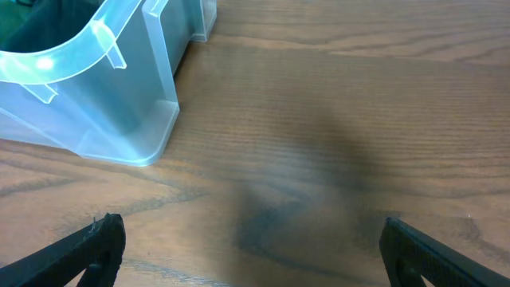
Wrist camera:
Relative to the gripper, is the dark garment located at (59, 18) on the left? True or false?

True.

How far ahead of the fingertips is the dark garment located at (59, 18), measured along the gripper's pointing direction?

Depth-wise, along the approach, the dark garment located at (59, 18) lies in front of the fingers by 152 millimeters.

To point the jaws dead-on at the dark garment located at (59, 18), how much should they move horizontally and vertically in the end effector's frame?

The sideways and vertical offset from the gripper's axis to the dark garment located at (59, 18) is 154 millimeters to the left and 76 millimeters up.

